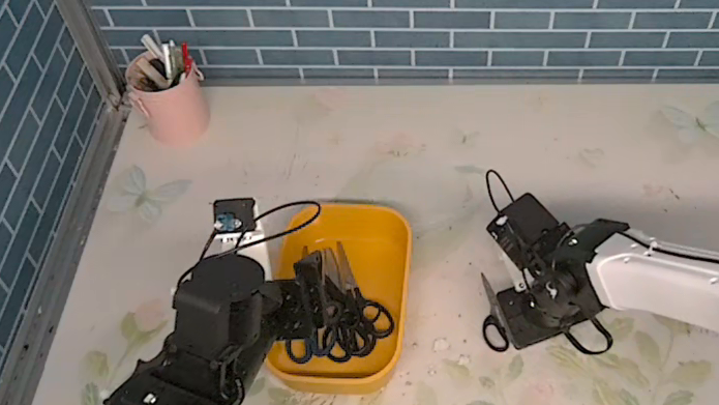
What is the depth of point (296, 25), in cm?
118.7
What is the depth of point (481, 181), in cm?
110.8
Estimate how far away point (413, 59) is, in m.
1.248
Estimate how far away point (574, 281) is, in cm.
70.9
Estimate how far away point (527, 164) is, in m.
1.140
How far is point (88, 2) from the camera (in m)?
1.139
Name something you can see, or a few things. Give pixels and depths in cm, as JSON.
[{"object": "pink metal pen holder", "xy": [182, 114], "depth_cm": 110.2}]
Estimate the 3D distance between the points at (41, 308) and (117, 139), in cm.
27.6
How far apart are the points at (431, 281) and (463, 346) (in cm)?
10.6
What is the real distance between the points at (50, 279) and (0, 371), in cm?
13.9
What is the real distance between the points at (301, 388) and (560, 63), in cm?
65.4
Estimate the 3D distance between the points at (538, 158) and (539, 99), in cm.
12.5
